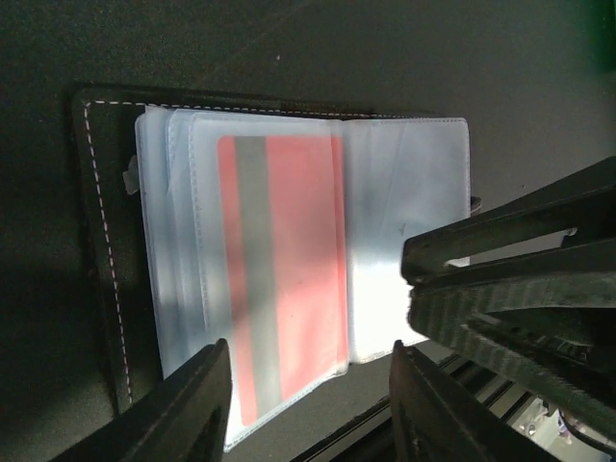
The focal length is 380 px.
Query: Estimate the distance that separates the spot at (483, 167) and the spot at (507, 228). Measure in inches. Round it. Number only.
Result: 5
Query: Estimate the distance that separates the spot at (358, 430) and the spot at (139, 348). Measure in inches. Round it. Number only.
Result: 5
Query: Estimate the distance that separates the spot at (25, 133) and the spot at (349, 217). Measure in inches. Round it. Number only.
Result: 4
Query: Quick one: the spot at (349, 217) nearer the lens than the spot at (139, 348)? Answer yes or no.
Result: no
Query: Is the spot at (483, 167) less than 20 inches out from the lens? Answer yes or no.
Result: yes
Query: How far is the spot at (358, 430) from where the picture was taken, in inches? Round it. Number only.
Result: 7
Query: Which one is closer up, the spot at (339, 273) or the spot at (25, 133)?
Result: spot at (25, 133)
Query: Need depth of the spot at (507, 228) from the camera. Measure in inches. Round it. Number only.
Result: 4
